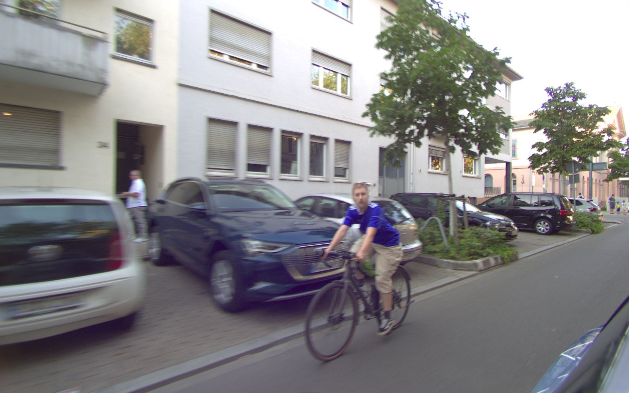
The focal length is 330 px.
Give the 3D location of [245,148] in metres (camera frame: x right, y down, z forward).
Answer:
(-2.12, -1.39, 10.64)

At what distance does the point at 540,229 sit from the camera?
42.7ft

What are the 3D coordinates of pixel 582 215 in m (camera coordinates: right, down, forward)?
(11.80, 0.94, 14.09)

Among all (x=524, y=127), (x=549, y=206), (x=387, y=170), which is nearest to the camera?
(x=549, y=206)

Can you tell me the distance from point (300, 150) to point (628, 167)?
4058 cm

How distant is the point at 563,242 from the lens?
34.7 feet

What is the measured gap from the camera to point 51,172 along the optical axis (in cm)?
744

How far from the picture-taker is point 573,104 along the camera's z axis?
15.3m

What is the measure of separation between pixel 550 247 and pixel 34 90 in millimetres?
13939

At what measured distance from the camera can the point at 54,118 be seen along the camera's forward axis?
24.8 feet

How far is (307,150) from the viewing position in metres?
14.3

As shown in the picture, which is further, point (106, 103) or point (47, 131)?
point (106, 103)

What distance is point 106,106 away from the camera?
8152 mm

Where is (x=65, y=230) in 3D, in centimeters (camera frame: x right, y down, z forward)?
(-230, 34, 304)

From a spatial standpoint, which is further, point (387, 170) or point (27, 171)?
point (387, 170)

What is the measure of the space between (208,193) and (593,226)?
52.3ft

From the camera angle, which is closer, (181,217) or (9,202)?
(9,202)

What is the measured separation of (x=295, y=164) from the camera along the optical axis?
12368mm

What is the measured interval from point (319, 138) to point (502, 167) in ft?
106

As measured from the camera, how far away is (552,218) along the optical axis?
12.7 m

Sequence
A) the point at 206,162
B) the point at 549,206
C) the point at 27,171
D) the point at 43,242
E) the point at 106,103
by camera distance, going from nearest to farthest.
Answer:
the point at 43,242
the point at 27,171
the point at 106,103
the point at 206,162
the point at 549,206

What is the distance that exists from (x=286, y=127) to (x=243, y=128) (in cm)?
176

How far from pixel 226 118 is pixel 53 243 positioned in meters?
7.97
